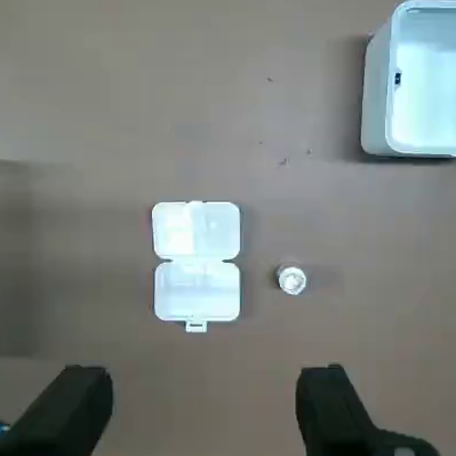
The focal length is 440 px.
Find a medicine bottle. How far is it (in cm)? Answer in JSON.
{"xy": [292, 280], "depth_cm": 53.9}
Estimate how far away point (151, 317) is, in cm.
59.8
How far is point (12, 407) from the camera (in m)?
0.620
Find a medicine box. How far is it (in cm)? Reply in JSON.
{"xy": [197, 262], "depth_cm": 57.3}
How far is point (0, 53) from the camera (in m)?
0.553
